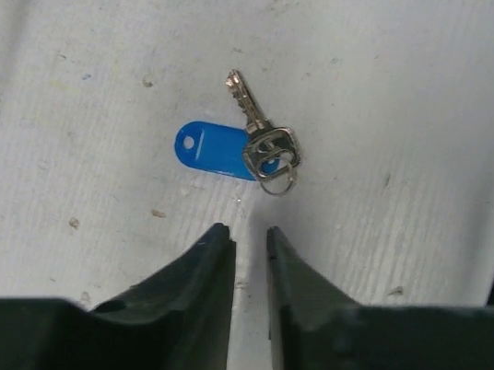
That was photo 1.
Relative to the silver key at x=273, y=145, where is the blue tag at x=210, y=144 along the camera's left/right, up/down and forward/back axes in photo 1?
Left 29 mm; up 1 mm; forward 4 mm.
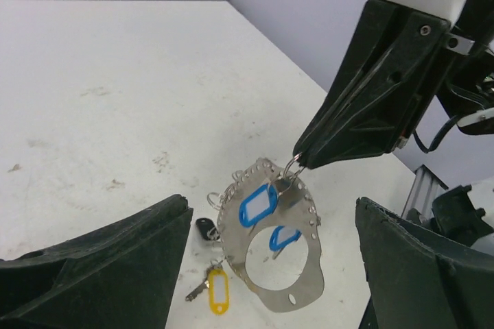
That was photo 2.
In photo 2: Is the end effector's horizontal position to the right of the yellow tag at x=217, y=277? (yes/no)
Yes.
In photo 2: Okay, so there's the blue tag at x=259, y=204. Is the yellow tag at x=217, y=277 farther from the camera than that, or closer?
Farther.
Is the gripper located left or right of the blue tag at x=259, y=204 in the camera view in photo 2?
Right.
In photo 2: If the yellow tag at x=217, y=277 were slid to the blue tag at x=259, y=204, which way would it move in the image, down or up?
Up.
